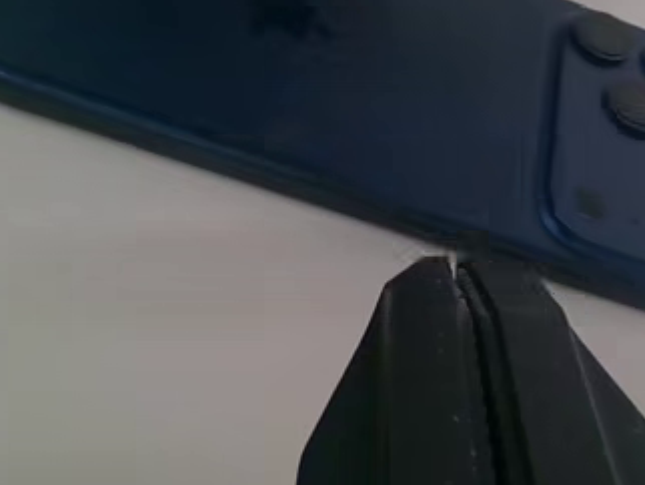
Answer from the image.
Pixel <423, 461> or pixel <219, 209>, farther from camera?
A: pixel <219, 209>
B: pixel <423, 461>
A
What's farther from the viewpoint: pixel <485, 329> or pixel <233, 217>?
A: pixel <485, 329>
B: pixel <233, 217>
B
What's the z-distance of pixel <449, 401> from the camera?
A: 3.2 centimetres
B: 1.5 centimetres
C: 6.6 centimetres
C
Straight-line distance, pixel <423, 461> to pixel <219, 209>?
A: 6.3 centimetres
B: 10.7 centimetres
B
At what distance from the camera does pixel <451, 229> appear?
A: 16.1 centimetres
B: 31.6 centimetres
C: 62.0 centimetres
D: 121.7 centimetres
A
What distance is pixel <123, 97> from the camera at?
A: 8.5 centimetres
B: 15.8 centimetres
B
